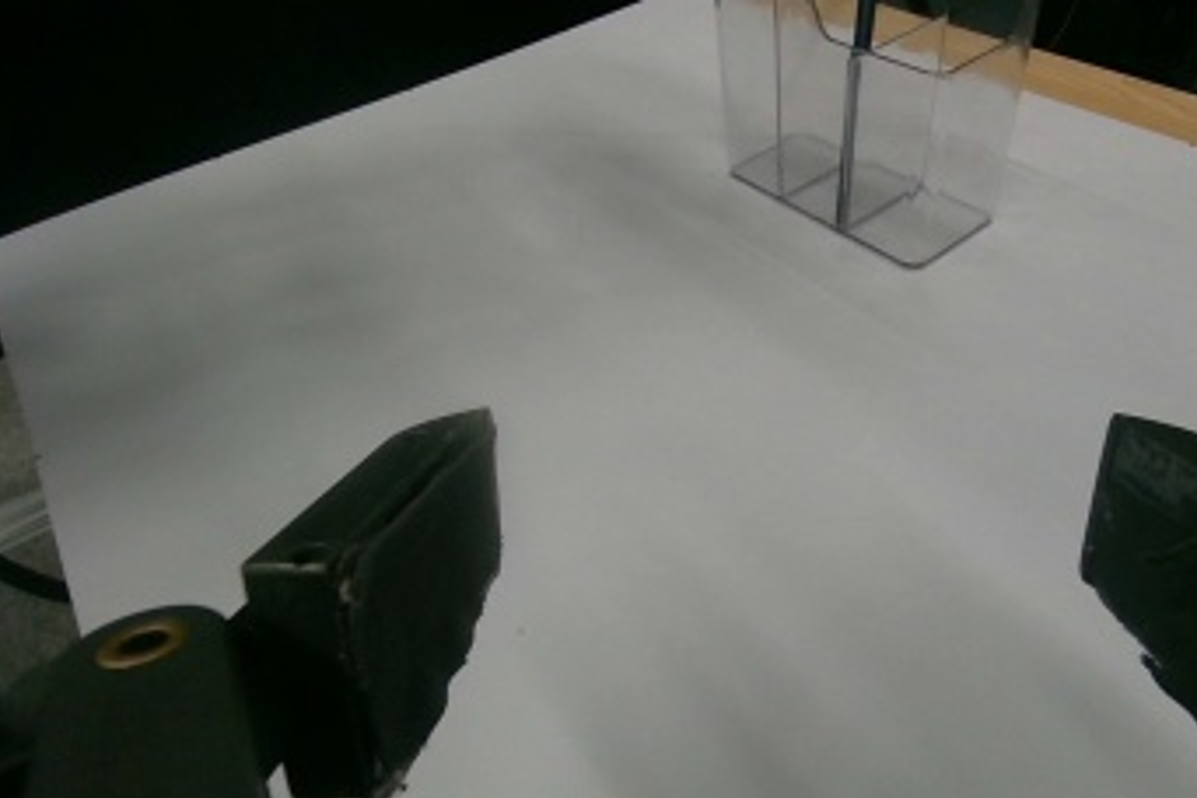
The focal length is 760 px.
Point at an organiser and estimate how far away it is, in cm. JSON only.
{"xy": [904, 124], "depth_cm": 28.8}
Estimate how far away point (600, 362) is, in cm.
30.7
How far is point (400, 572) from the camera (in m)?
0.069
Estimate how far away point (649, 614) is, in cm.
22.9
